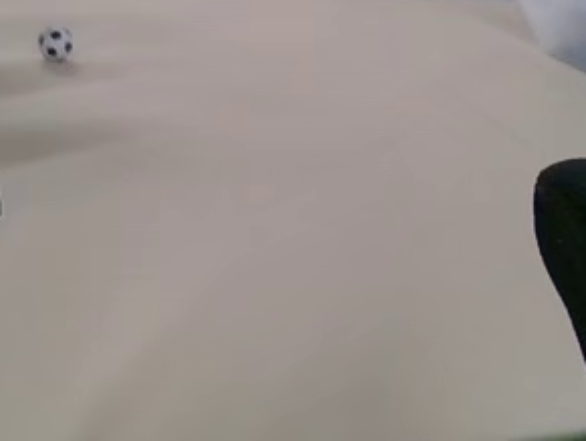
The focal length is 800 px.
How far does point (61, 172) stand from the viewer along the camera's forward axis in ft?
1.260

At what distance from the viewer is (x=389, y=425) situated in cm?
27.3

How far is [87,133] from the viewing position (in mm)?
425

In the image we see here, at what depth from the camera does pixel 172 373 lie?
275 mm

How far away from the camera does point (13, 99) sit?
441 mm

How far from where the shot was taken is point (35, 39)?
53.9 cm
